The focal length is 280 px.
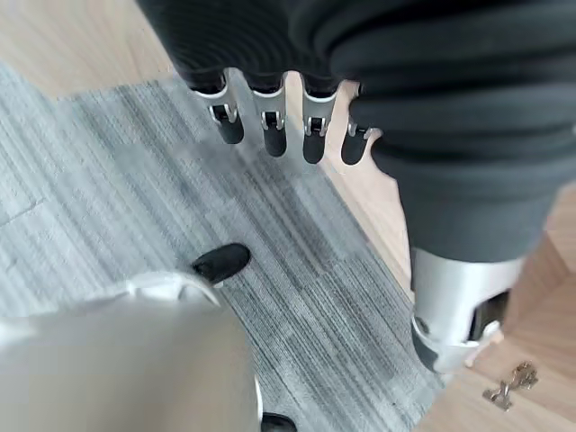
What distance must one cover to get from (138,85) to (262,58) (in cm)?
62.7

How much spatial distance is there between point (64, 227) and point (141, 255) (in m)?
0.15

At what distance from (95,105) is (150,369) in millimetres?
609

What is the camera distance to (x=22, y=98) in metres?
0.54

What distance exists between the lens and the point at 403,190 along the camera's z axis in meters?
0.06

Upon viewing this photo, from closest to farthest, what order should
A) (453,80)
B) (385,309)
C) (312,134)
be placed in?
(453,80) → (312,134) → (385,309)

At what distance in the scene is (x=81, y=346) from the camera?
0.16 meters

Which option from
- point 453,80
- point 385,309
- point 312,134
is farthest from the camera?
point 385,309

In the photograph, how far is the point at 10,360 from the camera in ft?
0.48

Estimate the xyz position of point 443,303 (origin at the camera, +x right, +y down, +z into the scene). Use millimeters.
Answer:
(36, 17, 68)

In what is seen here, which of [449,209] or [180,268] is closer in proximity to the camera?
[449,209]

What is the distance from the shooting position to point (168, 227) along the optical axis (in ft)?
1.88

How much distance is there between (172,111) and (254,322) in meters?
0.48

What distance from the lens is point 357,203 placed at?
1.972 feet

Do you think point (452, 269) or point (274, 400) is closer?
point (452, 269)

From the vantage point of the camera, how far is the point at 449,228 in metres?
0.06

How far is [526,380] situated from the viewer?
1.586ft

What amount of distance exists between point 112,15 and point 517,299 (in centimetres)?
85.7

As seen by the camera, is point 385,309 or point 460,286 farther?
point 385,309

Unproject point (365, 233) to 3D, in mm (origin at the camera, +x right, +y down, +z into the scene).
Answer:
(162, 5, 644)

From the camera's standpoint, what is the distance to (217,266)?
55.4 centimetres

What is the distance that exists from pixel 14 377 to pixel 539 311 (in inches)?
30.26

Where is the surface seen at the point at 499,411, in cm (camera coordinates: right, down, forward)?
(34.7, 30.6, 47.7)
